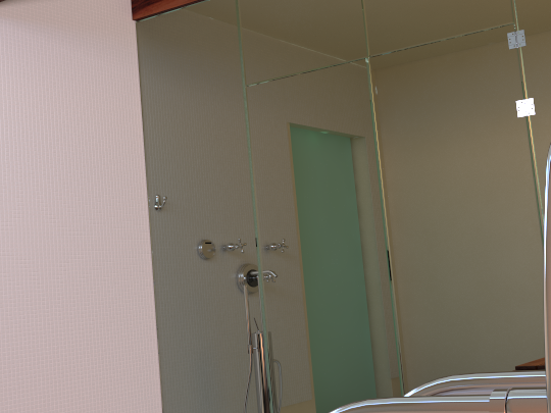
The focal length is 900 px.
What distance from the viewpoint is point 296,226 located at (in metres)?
4.08

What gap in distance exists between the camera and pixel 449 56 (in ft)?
12.0

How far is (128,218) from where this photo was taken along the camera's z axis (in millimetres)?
4510

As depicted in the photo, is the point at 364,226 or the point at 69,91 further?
the point at 69,91

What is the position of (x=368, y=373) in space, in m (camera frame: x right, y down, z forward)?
(0.40, 0.71, 3.83)

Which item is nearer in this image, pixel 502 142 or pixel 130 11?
pixel 502 142

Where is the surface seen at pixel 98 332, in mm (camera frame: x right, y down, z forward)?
(-804, 579, 4274)

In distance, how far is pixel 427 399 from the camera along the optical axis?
71 cm

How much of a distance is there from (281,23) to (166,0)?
0.73 metres

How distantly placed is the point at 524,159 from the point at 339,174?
861mm

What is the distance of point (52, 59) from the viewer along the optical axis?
4289 mm

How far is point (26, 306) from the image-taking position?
3983 mm

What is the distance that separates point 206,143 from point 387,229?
3.59 feet

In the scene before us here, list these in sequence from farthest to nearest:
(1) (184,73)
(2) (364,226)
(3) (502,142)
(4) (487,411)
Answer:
1. (1) (184,73)
2. (2) (364,226)
3. (3) (502,142)
4. (4) (487,411)

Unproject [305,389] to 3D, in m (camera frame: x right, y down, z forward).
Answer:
(0.14, 0.81, 4.02)

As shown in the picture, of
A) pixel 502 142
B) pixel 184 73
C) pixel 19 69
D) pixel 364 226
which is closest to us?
pixel 502 142

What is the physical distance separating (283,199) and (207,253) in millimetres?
508

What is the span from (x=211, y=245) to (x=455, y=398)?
12.2 ft

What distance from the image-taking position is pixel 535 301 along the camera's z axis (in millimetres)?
3390

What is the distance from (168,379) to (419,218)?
1.58 metres

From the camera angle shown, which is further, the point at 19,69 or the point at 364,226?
the point at 19,69

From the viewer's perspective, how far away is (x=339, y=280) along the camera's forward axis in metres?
3.93

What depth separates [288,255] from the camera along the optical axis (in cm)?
410
